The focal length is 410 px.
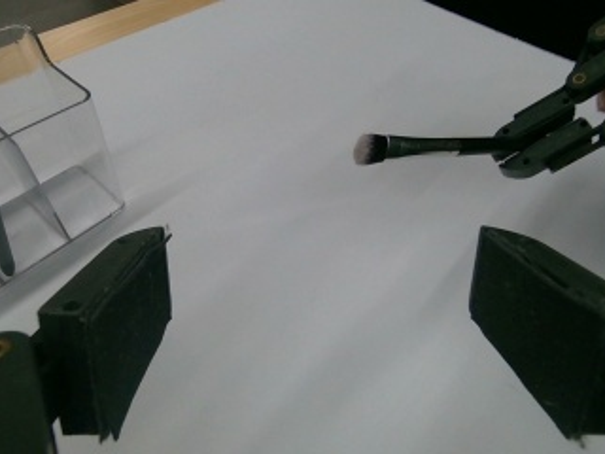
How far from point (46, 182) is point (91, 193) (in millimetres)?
32

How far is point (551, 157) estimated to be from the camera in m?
0.199

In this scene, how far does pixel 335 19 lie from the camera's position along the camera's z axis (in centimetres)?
45.9

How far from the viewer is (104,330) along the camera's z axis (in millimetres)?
65

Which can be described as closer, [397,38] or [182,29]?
[182,29]

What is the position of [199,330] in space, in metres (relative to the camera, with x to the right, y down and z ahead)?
(-0.056, 0.056, 0.221)

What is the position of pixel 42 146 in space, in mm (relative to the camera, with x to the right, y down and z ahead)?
(-126, -39, 190)

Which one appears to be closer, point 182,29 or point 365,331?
point 365,331

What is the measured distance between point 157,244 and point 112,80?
32.4cm

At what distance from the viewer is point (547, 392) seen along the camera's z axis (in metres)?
0.075

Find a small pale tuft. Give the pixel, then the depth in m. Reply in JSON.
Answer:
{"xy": [367, 148], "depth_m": 0.145}

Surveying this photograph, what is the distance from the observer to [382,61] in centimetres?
41.5

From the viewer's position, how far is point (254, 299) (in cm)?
23.6

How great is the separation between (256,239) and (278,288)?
0.038 m

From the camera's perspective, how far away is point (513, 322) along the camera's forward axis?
8.3cm

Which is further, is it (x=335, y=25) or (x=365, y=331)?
(x=335, y=25)

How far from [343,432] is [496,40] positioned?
449 mm

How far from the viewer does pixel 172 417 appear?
0.193 meters
